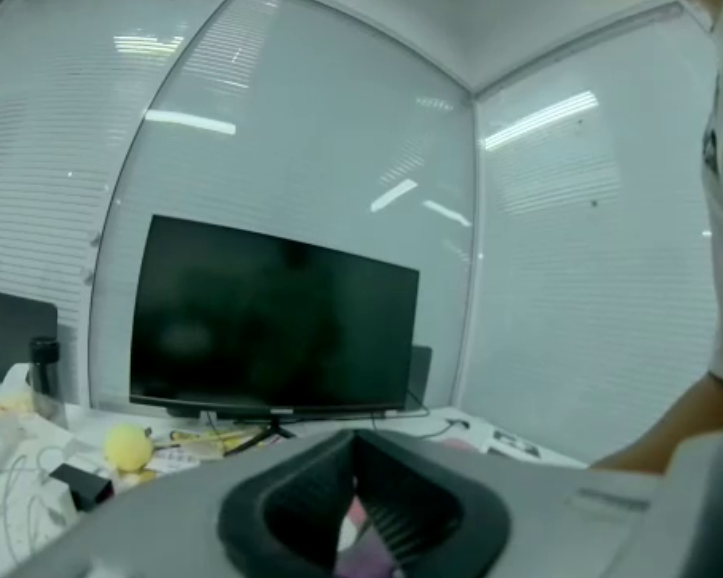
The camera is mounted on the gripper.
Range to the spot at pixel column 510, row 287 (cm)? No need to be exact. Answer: 88 centimetres from the camera.
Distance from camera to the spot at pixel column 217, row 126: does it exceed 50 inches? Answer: Nope.
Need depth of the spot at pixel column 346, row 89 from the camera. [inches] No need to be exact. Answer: Somewhere near 30 inches.
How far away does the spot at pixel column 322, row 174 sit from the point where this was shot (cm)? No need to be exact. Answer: About 71 centimetres from the camera.
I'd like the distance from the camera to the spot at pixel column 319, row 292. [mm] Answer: Approximately 525 millimetres.
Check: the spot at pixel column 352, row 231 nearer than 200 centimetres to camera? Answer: Yep.
